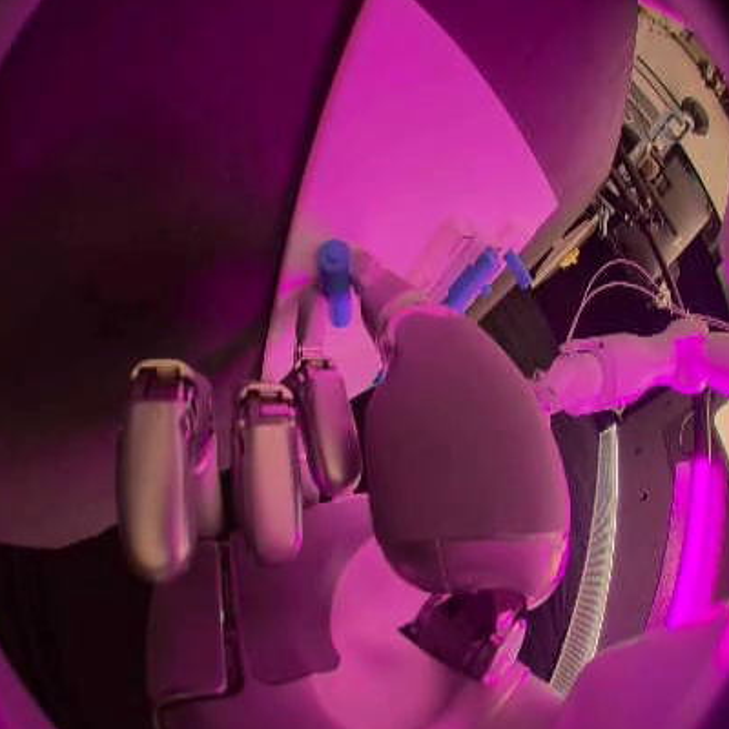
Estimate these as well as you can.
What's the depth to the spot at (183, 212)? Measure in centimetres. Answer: 5.9
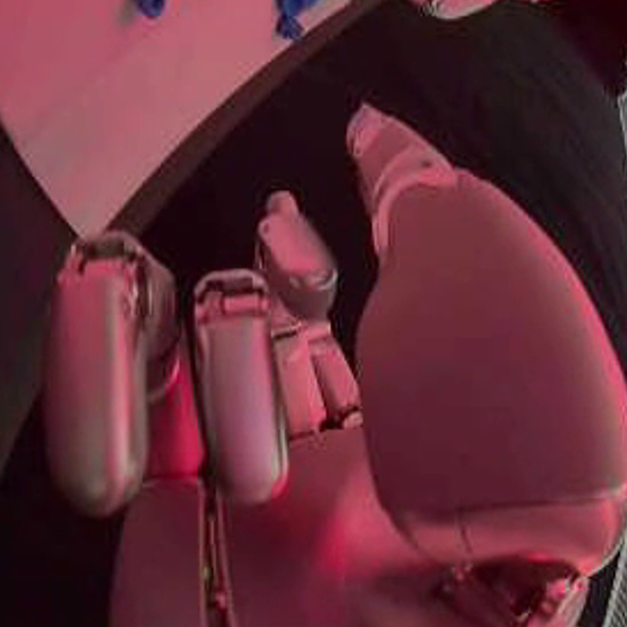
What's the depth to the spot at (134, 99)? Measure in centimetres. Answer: 16.2
